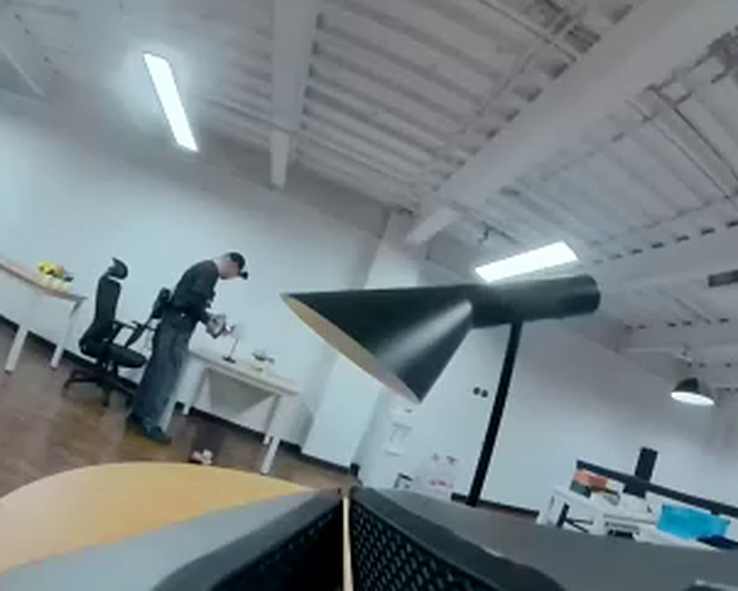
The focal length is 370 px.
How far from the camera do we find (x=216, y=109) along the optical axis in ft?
11.108

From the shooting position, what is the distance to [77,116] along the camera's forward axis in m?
3.360

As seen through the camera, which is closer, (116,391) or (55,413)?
(55,413)

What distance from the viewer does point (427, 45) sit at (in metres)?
2.003

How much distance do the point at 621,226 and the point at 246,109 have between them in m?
3.642

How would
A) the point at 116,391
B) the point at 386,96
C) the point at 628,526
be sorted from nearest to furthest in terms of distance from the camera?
the point at 628,526, the point at 386,96, the point at 116,391

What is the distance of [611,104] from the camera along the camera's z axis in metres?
1.519

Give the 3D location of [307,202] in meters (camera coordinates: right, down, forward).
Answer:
(-0.682, -1.045, 4.023)

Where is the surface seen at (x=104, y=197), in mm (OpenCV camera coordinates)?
(-2867, -1070, 3411)

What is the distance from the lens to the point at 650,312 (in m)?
3.934

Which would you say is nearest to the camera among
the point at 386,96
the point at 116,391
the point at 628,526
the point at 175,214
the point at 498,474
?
the point at 628,526

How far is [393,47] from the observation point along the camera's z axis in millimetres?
2099

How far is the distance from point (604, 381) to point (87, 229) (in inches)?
261.33

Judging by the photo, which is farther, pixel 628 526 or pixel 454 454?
pixel 454 454

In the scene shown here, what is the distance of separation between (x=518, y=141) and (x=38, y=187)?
475.1 cm

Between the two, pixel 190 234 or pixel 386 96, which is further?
pixel 190 234

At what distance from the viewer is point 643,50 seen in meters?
1.185

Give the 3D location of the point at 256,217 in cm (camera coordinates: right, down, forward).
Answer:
(-121.9, -85.4, 385.2)

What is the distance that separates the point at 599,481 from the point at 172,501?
283.3 centimetres

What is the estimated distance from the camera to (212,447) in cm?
282.6

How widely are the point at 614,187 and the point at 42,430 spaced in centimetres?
429.1

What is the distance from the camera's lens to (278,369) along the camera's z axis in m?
3.749

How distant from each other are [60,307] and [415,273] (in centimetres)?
389.8
